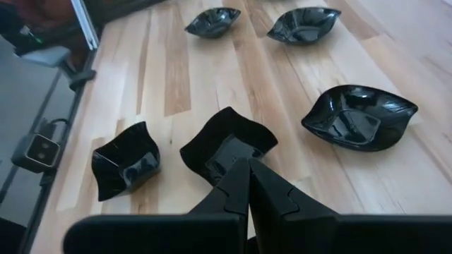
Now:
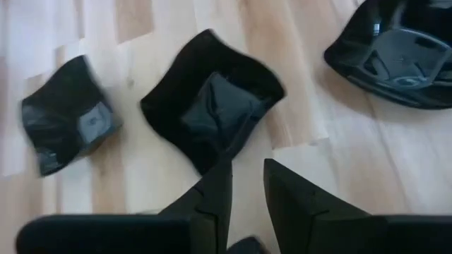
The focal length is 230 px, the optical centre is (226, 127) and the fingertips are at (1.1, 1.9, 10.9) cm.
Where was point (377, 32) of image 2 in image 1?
[332, 110]
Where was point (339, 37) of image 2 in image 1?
[309, 112]
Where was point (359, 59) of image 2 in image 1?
[325, 126]
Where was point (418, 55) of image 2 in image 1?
[361, 124]
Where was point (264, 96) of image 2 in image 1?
[264, 147]
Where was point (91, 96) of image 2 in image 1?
[143, 148]
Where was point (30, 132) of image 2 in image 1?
[94, 172]
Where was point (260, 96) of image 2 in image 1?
[261, 147]
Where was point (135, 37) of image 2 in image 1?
[176, 113]
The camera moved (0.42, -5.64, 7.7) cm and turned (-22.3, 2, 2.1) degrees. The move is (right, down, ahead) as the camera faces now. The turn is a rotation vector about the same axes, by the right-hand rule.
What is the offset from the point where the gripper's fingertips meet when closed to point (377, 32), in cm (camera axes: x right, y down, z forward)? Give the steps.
Same point in image 1: (332, 110)
Lens distortion: small
Without the rotation = (332, 110) rotated by (22.3, -2, -2.1) degrees = (332, 9)
Disparity in x = 332 - 377 = -45 px
Pixels from centre = 332 - 226 = 106 px
Depth = (focal length * move right - pixels from centre * move ahead) / disparity = (230 * 0.42 - 106 * 7.7) / (-45) = (96.6 - 816.2) / (-45) = -719.6 / (-45) = 16.0 cm
Right of the camera ≈ 10.7 cm
Down from the camera ≈ -6.8 cm
From the fingertips = (right, down, depth) - fingertips = (10.7, -6.8, 16.0) - (1.1, 1.9, 10.9) = (9.6, -8.7, 5.1) cm
Between the fingers? no
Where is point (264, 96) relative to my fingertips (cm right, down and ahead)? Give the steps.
Same point in image 1: (264, 147)
Lens distortion: small
Without the rotation = (264, 147) rotated by (22.3, -2, -2.1) degrees = (256, 54)
Disparity in y = 54 - 96 = -42 px
Pixels from centre = 54 - 127 = -73 px
Depth = (focal length * move down - pixels from centre * move ahead) / disparity = (230 * (-5.64) - (-73) * 7.7) / (-42) = (-1297.2 - (-562.1)) / (-42) = -735.1 / (-42) = 17.5 cm
Right of the camera = (x - centre x) * depth / focal length = (264 - 226) * 17.5 / 230 = 2.9 cm
Down from the camera = (y - centre y) * depth / focal length = (96 - 127) * 17.5 / 230 = -2.4 cm
From the fingertips = (right, down, depth) - fingertips = (2.9, -2.4, 17.5) - (1.1, 1.9, 10.9) = (1.8, -4.3, 6.6) cm
Between the fingers? no
